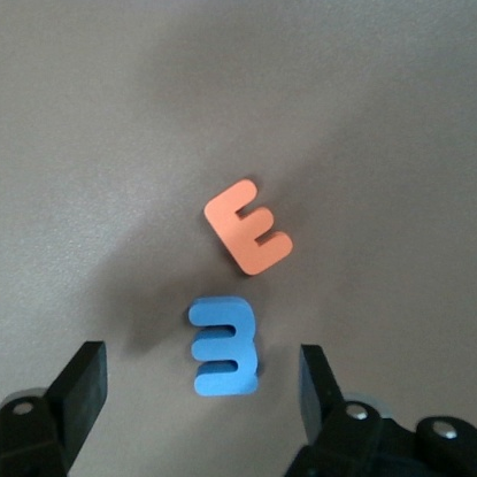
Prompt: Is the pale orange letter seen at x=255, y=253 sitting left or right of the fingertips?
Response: Right.

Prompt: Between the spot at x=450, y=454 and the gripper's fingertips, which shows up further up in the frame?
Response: The gripper's fingertips.

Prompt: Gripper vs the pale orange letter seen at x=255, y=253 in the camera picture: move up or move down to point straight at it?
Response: Up.

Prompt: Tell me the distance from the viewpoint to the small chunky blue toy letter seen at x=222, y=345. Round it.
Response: Around 7 inches.

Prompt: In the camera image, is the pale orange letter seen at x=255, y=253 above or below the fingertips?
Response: Above.

